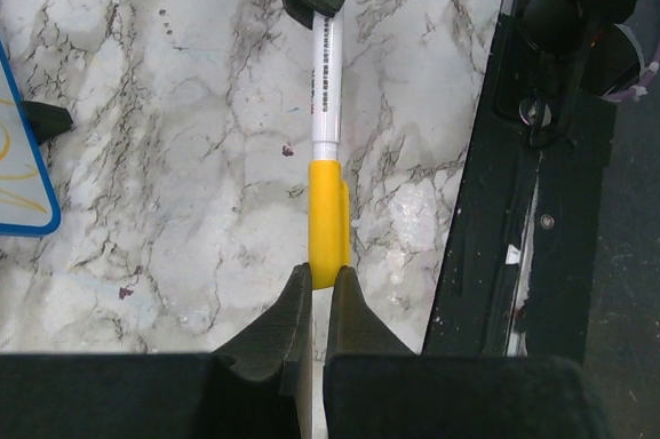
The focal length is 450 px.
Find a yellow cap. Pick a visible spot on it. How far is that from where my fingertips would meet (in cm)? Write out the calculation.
Where the fingertips would meet: pixel (327, 277), depth ≈ 14.9 cm
Yellow cap: pixel (327, 191), depth ≈ 14.3 cm
Forward = object depth - fingertip depth = 14.3 - 14.9 = -0.6 cm
Right of the fingertips ≈ 0.0 cm
Down from the fingertips ≈ -2.8 cm
Total distance = sqrt(forward^2 + right^2 + down^2) = sqrt((-0.6)^2 + 0.0^2 + (-2.8)^2) = 2.9 cm
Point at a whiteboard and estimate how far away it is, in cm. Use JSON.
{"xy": [17, 202], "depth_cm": 26.1}
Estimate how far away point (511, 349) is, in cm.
33.3
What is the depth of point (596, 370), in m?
0.34
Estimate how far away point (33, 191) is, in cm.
27.6
